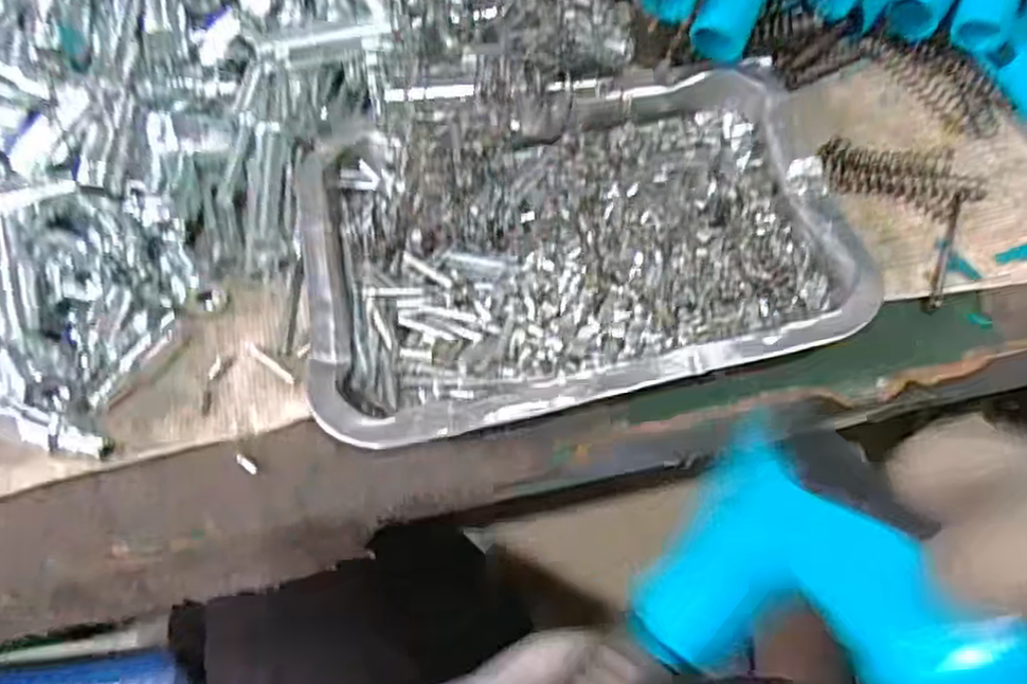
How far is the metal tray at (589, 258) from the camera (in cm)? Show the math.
Endpoints: (305, 386), (880, 272)
True size ~ 28.5 cm
Size in the image = sqrt((880 - 305)**2 + (386 - 272)**2) = 586 px
Focal length ~ 770 px
Distance from the camera = focal length * true size / size in the image = 770 * 28.5 / 586 = 37.4 cm
